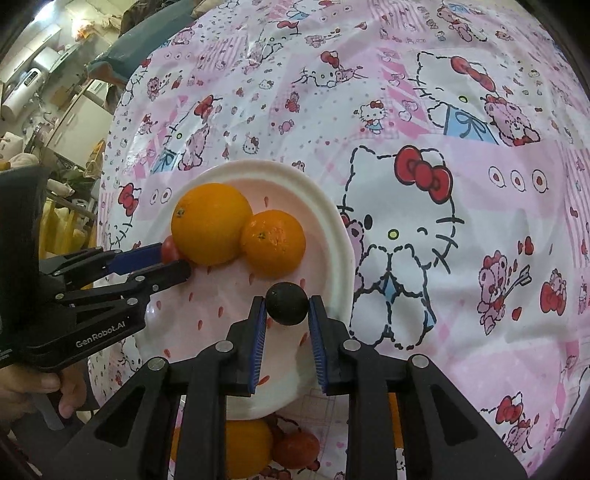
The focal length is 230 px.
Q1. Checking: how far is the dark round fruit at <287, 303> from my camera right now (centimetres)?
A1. about 10.9 centimetres

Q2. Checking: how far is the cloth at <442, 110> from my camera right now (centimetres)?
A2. about 12.7 centimetres

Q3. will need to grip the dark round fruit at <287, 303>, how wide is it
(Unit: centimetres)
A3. about 2.2 centimetres

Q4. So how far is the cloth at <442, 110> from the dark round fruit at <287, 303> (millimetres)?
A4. about 188 millimetres

